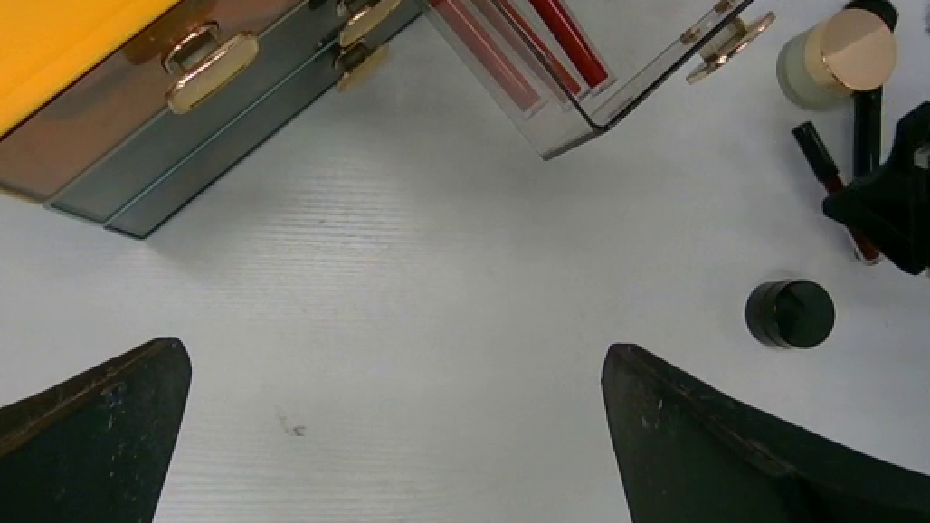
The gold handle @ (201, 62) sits 23.9 cm from the camera.
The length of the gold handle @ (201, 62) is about 3.1 cm.
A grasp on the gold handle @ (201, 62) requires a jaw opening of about 2.1 cm.
